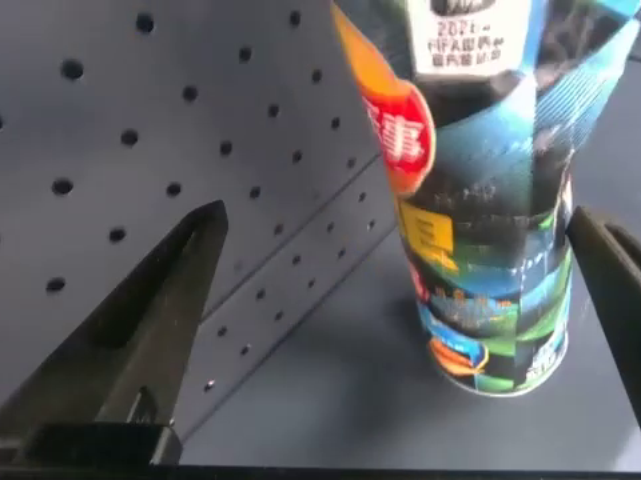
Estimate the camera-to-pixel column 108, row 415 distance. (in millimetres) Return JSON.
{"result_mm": 72}
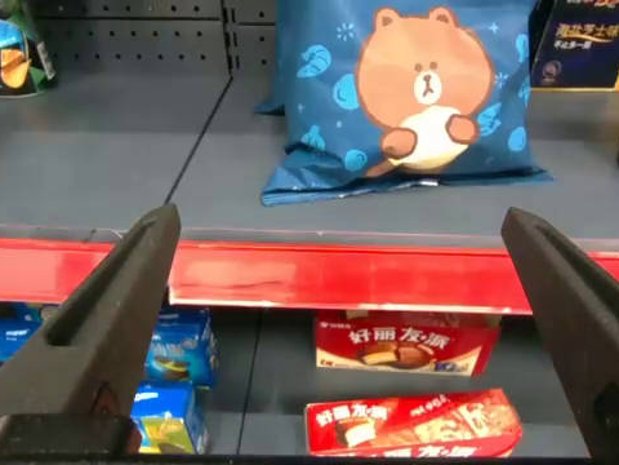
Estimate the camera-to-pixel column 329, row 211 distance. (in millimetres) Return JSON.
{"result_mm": 273}
